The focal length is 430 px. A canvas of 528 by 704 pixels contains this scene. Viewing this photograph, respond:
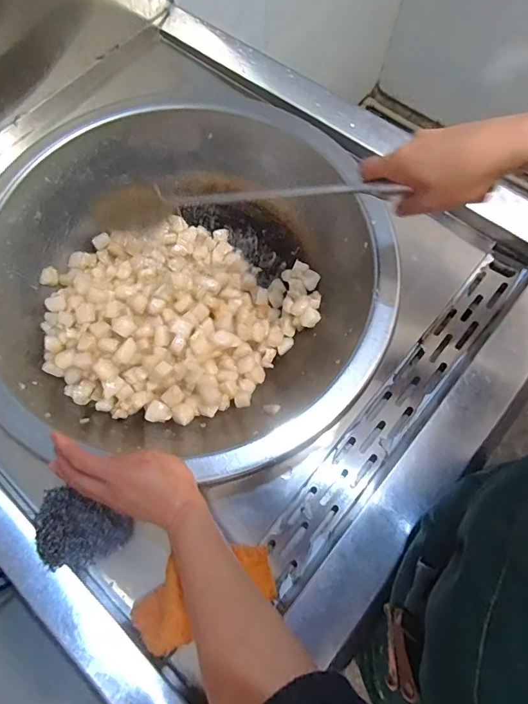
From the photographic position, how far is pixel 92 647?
434mm

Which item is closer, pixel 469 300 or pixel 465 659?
pixel 465 659

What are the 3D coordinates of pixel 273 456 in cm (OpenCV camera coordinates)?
(0.9, 11.6, 48.1)

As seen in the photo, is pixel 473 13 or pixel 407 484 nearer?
pixel 407 484

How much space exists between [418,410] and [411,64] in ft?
5.655

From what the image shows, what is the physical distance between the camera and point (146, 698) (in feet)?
1.400

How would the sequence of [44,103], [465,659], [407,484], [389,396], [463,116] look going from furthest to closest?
[463,116]
[44,103]
[389,396]
[407,484]
[465,659]

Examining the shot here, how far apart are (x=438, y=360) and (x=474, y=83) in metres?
1.602

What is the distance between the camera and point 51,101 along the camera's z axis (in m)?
0.703

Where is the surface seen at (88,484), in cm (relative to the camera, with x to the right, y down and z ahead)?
(-18.2, 13.6, 43.1)

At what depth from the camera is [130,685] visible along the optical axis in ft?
1.396

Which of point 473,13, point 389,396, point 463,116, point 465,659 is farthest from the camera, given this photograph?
point 463,116

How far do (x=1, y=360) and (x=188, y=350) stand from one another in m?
0.238

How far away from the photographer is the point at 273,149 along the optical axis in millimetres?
670

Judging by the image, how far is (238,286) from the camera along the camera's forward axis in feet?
2.305

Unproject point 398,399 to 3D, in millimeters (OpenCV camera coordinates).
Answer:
(174, 62, 581)

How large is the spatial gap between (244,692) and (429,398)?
40.2cm

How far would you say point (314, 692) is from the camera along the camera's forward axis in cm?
27.2

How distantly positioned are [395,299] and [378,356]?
8.4 cm

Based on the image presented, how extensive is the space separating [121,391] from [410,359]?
39.8 cm

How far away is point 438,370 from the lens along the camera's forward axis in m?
0.592

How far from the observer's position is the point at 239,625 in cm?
32.5

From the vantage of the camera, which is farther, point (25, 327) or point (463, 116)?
point (463, 116)
